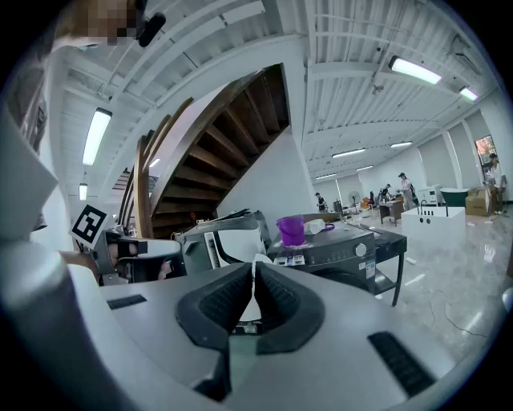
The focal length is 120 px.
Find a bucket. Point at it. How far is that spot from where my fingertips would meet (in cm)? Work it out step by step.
Where the fingertips would meet: at (248, 259), depth ≈ 10.7 cm
Bucket: at (290, 230), depth ≈ 66.1 cm
Forward = object depth − fingertip depth = 66.1 − 10.7 = 55.4 cm
Right of the fingertips ≈ 20.2 cm
Down from the fingertips ≈ 10.6 cm
Straight-line distance = √(forward² + right² + down²) = √(55.4² + 20.2² + 10.6²) = 59.9 cm
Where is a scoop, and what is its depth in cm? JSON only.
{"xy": [314, 227], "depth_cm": 81.0}
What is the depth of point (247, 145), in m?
1.736
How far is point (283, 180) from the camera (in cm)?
205.4
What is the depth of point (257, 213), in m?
1.663
